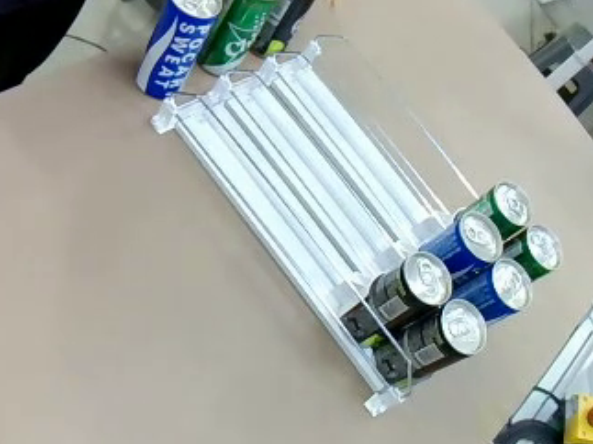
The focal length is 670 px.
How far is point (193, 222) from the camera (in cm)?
64.6
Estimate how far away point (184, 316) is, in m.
0.607
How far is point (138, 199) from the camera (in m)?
0.634
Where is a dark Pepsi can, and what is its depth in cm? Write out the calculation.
Location: (500, 290)
Edge pixels: (483, 272), (511, 314)
Apparent size = sqrt((511 - 483)^2 + (314 - 272)^2) = 50 px
Real size: about 4.6 cm
Depth = focal length * real size / apparent size = 670 * 4.6 / 50 = 61.6 cm
